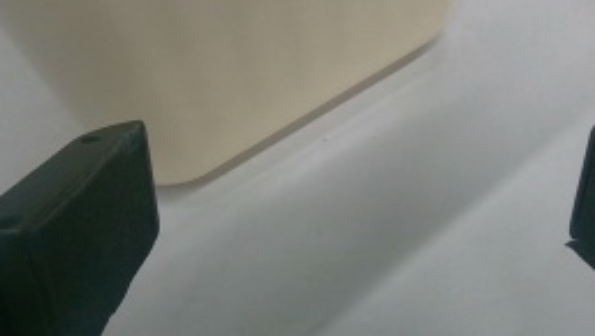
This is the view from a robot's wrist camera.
In this picture, how far from the camera is point (91, 309), in centimetres? A rough figure will do. Digits only.

8

In this picture, how far from the camera is point (473, 186), in centimetres? A rough figure will do. Digits only.

15

In this picture, how far from the camera is the box wall @ (223, 8), in centimetres? A rough figure will do. Digits only.

11

In this picture, how far from the camera is point (103, 260), in centimetres? A rough figure will do. Digits only.

8

In this picture, how far from the camera is point (285, 334), in centimetres? A rough figure will do. Digits only.

13

In this picture, how far from the camera is point (334, 274), in centimetres? A rough figure will do. Digits only.

14

